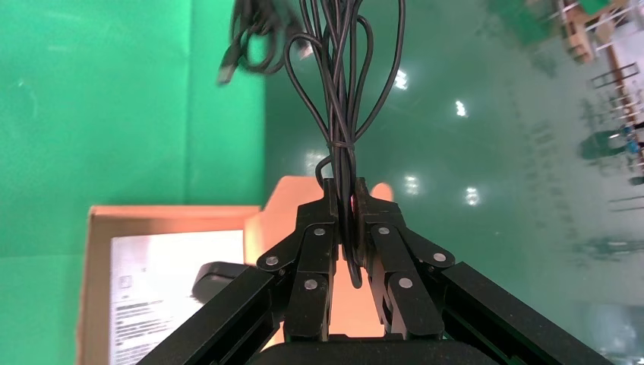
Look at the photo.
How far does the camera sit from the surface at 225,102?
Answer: 46.9 centimeters
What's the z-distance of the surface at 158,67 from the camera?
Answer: 42.3 centimeters
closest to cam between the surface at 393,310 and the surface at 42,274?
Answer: The surface at 393,310
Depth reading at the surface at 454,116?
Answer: 73.9 centimeters
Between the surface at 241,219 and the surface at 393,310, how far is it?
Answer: 35.3 centimeters
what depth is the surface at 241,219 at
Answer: 41.4 centimeters
